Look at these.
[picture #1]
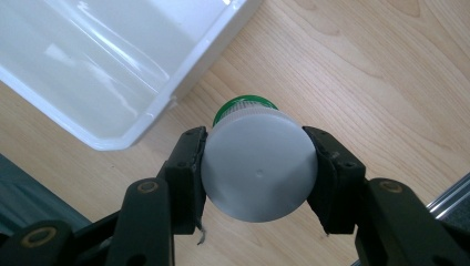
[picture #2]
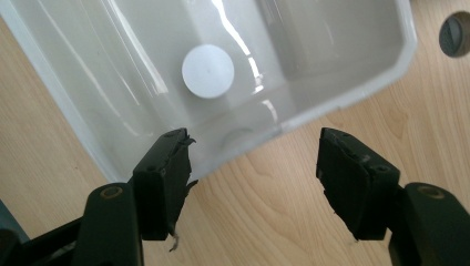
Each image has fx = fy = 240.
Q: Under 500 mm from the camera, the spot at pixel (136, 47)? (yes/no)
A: Yes
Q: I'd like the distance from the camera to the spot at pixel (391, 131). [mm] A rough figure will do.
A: ~271 mm
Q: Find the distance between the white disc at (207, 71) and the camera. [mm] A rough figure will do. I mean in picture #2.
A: ~231 mm
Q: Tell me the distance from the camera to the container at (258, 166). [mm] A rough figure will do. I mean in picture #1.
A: ~84 mm
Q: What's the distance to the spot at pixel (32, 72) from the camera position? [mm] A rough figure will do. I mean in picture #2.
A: ~220 mm
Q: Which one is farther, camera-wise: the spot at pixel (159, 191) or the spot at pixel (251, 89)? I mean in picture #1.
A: The spot at pixel (251, 89)
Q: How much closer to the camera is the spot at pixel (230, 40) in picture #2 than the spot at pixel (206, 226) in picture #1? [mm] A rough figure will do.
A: 60 mm
